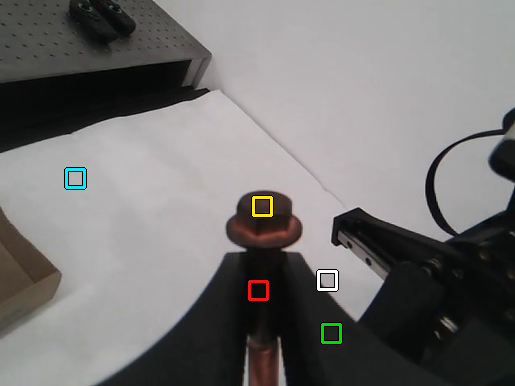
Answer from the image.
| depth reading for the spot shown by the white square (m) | 0.64 |
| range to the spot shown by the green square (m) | 0.07 |
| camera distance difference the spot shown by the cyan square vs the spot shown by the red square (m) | 0.42 |
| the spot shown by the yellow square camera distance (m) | 0.10 |
